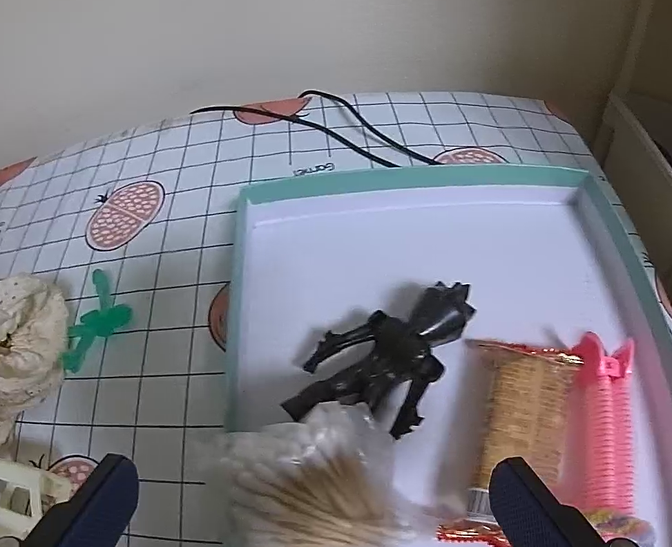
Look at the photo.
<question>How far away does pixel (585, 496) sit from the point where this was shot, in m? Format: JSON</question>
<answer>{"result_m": 0.149}</answer>
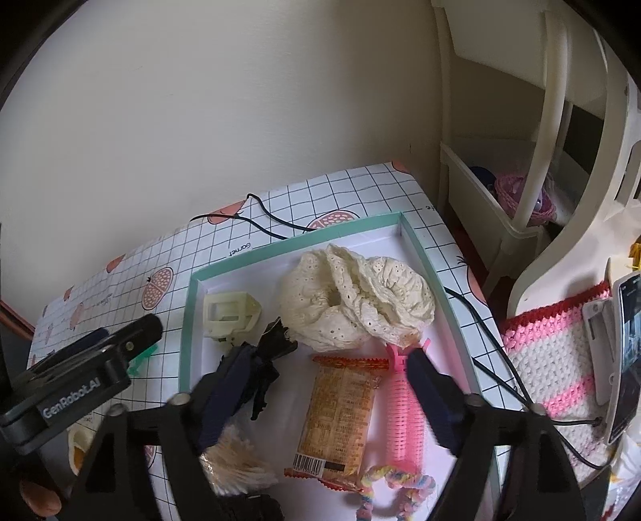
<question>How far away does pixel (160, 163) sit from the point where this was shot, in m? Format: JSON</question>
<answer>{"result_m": 0.292}</answer>
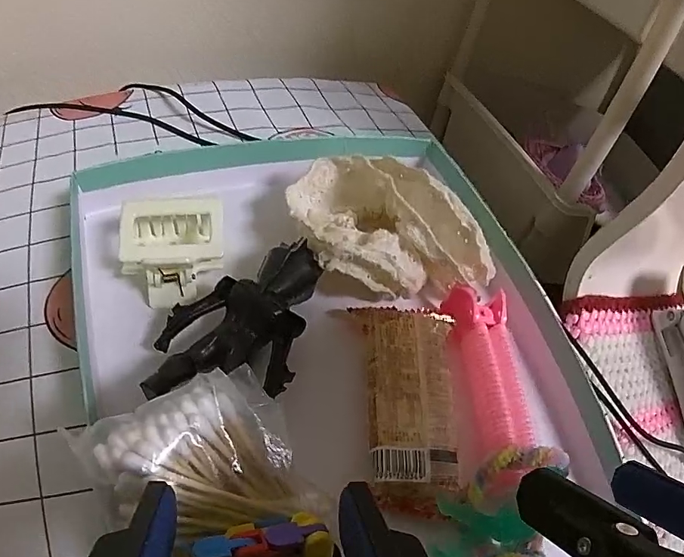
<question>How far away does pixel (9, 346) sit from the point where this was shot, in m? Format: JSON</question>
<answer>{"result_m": 0.184}</answer>
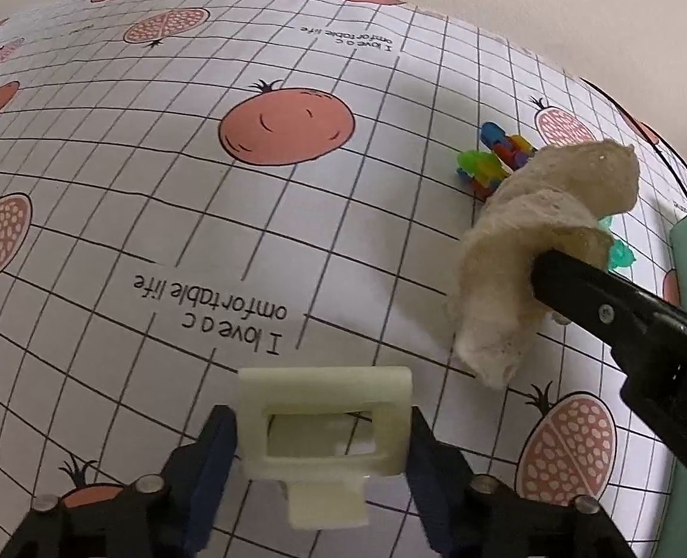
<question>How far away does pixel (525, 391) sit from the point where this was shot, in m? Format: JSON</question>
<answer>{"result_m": 0.146}</answer>
